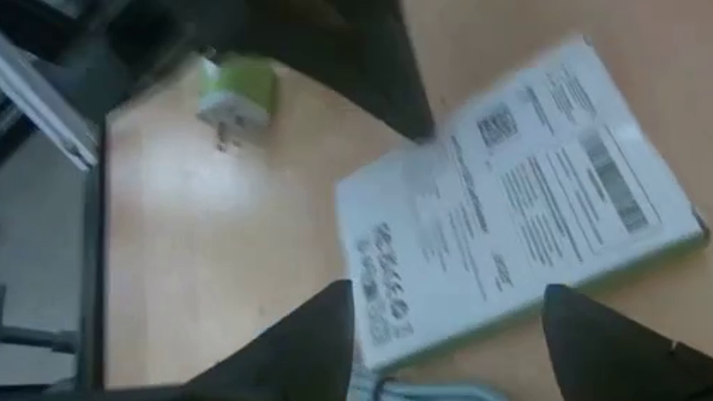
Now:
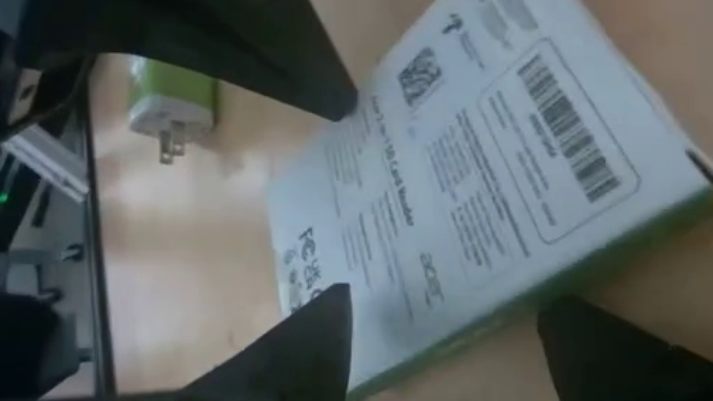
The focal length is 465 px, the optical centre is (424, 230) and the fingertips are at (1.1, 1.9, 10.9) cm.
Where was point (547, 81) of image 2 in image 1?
[601, 150]
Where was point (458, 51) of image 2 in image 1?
[533, 117]
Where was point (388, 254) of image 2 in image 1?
[464, 250]
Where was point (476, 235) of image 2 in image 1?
[541, 243]
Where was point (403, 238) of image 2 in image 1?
[478, 239]
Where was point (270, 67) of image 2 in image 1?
[385, 95]
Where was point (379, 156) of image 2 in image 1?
[456, 177]
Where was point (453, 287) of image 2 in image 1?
[521, 278]
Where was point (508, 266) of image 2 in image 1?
[566, 267]
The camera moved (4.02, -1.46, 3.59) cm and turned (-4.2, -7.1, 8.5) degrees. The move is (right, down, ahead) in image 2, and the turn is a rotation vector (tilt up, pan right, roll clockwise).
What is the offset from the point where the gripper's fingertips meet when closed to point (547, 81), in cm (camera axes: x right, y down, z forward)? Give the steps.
In image 1: (601, 150)
Lens distortion: small
With the camera's turn undone = (601, 150) rotated by (4.2, 7.1, -8.5) degrees = (657, 77)
Parallax in x = 657 - 547 = 110 px
Pixels from centre = 657 - 424 = 233 px
Depth = (focal length * move right - pixels from centre * move ahead) / parallax = (465 * 4.02 - 233 * 3.59) / 110 = (1869.3 - 836.47) / 110 = 1032.83 / 110 = 9.4 cm
Right of the camera = (x - centre x) * depth / focal length = (547 - 424) * 9.4 / 465 = 2.5 cm
Down from the camera = (y - centre y) * depth / focal length = (81 - 230) * 9.4 / 465 = -3.0 cm
From the fingertips = (right, down, depth) - fingertips = (2.5, -3.0, 9.4) - (1.1, 1.9, 10.9) = (1.4, -4.9, -1.5) cm
Between the fingers? no
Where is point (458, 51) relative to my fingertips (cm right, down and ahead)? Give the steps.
In image 1: (533, 117)
Lens distortion: small
With the camera's turn undone = (533, 117) rotated by (4.2, 7.1, -8.5) degrees = (577, 55)
Parallax in x = 577 - 458 = 119 px
Pixels from centre = 577 - 424 = 153 px
Depth = (focal length * move right - pixels from centre * move ahead) / parallax = (465 * 4.02 - 153 * 3.59) / 119 = (1869.3 - 549.27) / 119 = 1320.03 / 119 = 11.1 cm
Right of the camera = (x - centre x) * depth / focal length = (458 - 424) * 11.1 / 465 = 0.8 cm
Down from the camera = (y - centre y) * depth / focal length = (51 - 230) * 11.1 / 465 = -4.3 cm
From the fingertips = (right, down, depth) - fingertips = (0.8, -4.3, 11.1) - (1.1, 1.9, 10.9) = (-0.3, -6.2, 0.2) cm
Between the fingers? no
